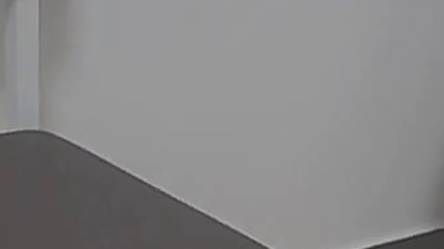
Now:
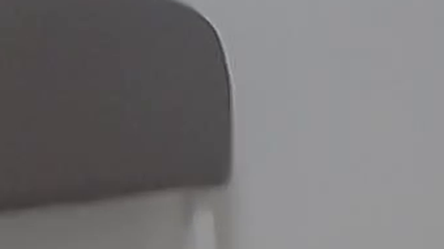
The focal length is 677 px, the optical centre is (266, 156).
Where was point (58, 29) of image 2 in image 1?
out of view
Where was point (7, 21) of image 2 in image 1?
out of view
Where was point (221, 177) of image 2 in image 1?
out of view
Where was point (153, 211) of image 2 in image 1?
out of view
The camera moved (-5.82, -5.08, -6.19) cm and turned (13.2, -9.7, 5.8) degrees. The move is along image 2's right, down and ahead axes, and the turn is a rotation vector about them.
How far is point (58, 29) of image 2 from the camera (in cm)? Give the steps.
In image 1: out of view, so can't triangulate
Estimated depth: about 57.2 cm
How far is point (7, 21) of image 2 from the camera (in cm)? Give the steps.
In image 1: out of view, so can't triangulate
Estimated depth: about 54.0 cm
